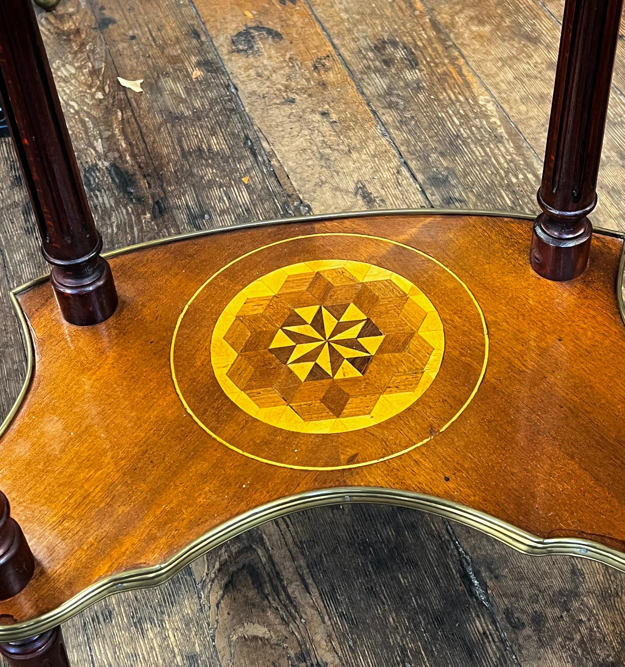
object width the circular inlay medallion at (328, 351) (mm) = 180
